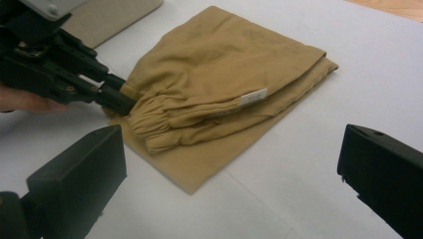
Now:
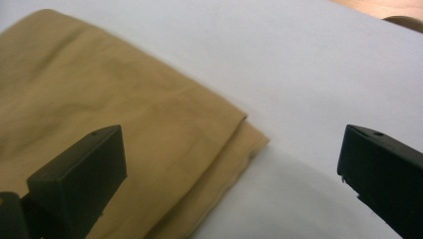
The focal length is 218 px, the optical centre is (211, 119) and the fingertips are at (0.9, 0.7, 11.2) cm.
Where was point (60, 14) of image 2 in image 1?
[219, 8]
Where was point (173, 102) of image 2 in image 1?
[284, 48]
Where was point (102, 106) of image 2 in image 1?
[243, 50]
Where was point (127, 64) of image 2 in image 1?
[257, 32]
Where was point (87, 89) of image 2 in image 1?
[236, 41]
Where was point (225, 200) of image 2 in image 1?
[306, 98]
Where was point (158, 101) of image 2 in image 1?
[276, 48]
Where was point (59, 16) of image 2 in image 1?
[220, 9]
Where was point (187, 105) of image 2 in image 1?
[292, 49]
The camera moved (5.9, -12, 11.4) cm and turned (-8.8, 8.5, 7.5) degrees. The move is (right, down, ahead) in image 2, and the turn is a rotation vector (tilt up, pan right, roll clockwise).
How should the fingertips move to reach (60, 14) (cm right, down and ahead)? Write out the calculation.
Match in image 1: (219, 8)
Lens distortion: small
Corrected for the turn = (219, 8) rotated by (8.8, -8.5, -7.5) degrees = (167, -38)
Shift in x = 167 - 60 = 107 px
Pixels from centre = 167 - 211 = -44 px
Depth = (focal length · move right - pixels from centre · move ahead) / shift = (218 · 5.9 - (-44) · 11.4) / 107 = (1286.2 - (-501.6)) / 107 = 1787.8 / 107 = 16.7 cm
Right of the camera ≈ -11.7 cm
Down from the camera ≈ -8.2 cm
Offset = (right, down, depth) - fingertips = (-11.7, -8.2, 16.7) - (0.9, 0.7, 11.2) = (-12.6, -8.9, 5.5) cm
If I closed now, would that point be between the fingertips? no
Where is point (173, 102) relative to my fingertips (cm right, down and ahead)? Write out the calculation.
Match in image 1: (284, 48)
Lens distortion: small
Corrected for the turn = (284, 48) rotated by (8.8, -8.5, -7.5) degrees = (241, 5)
Shift in y = 5 - 102 = -97 px
Pixels from centre = 5 - 119 = -114 px
Depth = (focal length · move down - pixels from centre · move ahead) / shift = (218 · (-12) - (-114) · 11.4) / (-97) = (-2616 - (-1299.6)) / (-97) = -1316.4 / (-97) = 13.6 cm
Right of the camera = (x - centre x) · depth / focal length = (173 - 211) · 13.6 / 218 = -2.4 cm
Down from the camera = (y - centre y) · depth / focal length = (102 - 119) · 13.6 / 218 = -1.1 cm
Offset = (right, down, depth) - fingertips = (-2.4, -1.1, 13.6) - (0.9, 0.7, 11.2) = (-3.3, -1.8, 2.4) cm
If I closed now, would that point be between the fingertips? no
